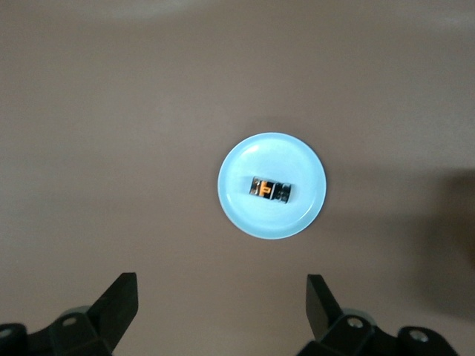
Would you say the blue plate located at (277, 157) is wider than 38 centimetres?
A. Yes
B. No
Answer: B.
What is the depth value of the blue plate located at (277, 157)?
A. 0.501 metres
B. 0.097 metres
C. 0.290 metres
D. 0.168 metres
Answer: A.
